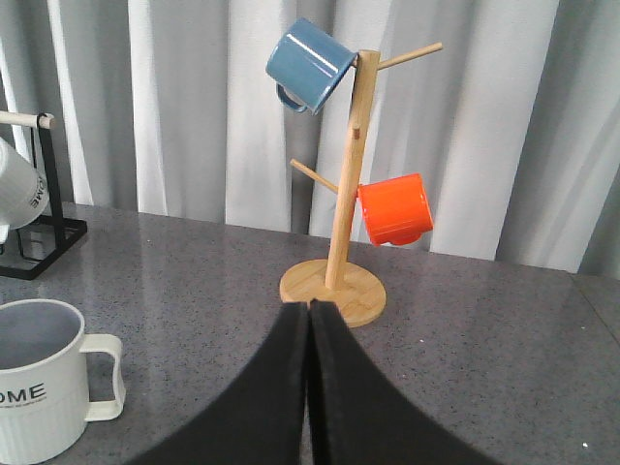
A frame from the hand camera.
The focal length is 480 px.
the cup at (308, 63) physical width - 0.069 metres
